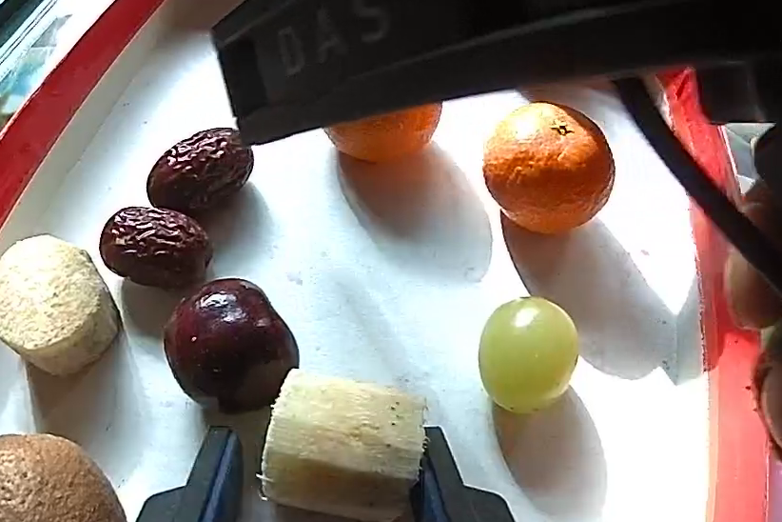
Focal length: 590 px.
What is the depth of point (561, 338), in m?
0.12
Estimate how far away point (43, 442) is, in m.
0.10
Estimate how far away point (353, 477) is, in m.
0.10
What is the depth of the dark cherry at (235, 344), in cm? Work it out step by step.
Physical span ≈ 2.5 cm
Endpoints: (181, 385), (277, 313)
Span in pixels = √((277 - 181)² + (385 - 313)²) = 120 px
Distance from the camera = focal length · physical span / span in pixels = 590 · 2.5 / 120 = 12.3 cm
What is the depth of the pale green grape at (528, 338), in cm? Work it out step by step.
Physical span ≈ 2.5 cm
Endpoints: (528, 296), (528, 411)
Span in pixels = 411 - 296 = 115 px
Distance from the camera = focal length · physical span / span in pixels = 590 · 2.5 / 115 = 12.8 cm
